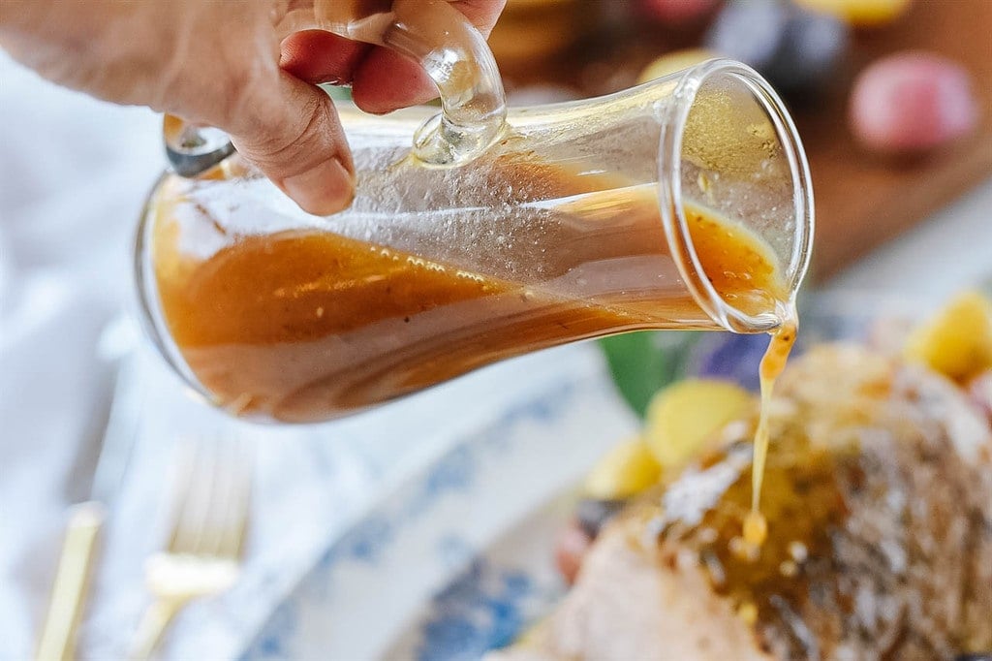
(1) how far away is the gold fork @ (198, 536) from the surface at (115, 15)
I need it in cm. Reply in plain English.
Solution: The straight-line distance between the surface at (115, 15) and the gold fork @ (198, 536) is 23.9 centimetres.
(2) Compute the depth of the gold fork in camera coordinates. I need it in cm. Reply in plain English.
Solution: The distance between the lens and the gold fork is 51.6 centimetres.
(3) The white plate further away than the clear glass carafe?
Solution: yes
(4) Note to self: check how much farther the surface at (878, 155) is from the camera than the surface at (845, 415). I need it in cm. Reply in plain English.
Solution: The distance from the camera to the surface at (878, 155) exceeds that to the surface at (845, 415) by 18.8 centimetres.
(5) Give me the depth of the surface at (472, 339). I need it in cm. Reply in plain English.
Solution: In this image, the depth of the surface at (472, 339) is roughly 38.5 centimetres.
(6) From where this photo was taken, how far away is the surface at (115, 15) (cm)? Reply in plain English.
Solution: The surface at (115, 15) sits 31.7 centimetres from the camera.
